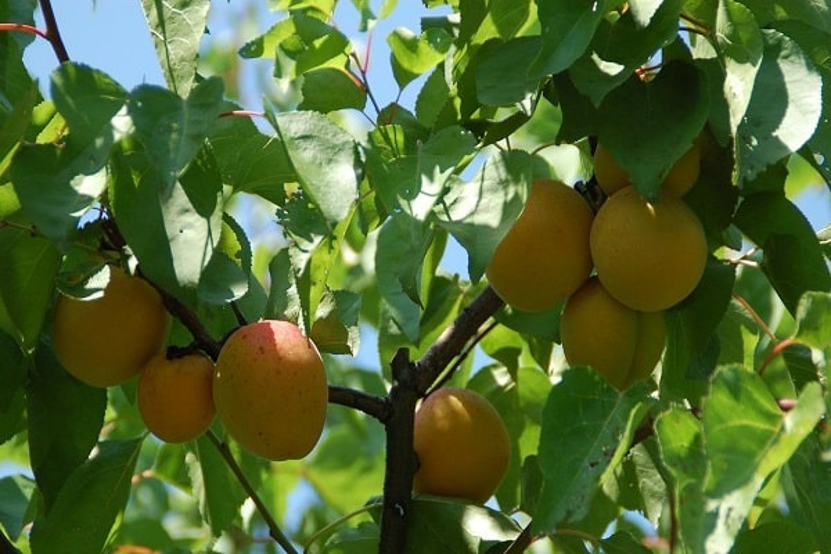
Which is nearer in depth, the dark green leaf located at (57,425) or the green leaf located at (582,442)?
The green leaf.
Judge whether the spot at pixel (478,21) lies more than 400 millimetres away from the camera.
Yes.
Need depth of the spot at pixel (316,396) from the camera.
Roughly 853 millimetres.
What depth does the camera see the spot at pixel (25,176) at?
Roughly 810 millimetres.
